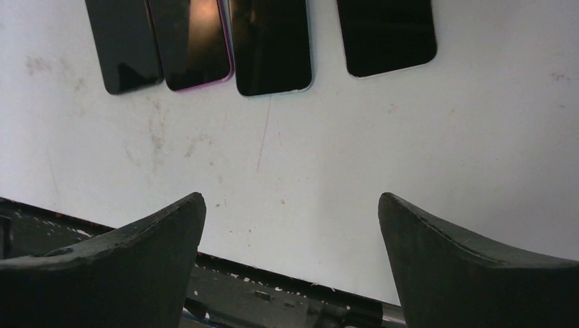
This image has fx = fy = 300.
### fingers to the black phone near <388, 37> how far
Roughly 16.3 cm

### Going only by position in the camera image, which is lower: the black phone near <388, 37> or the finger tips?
The finger tips

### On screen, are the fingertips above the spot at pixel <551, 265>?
Yes

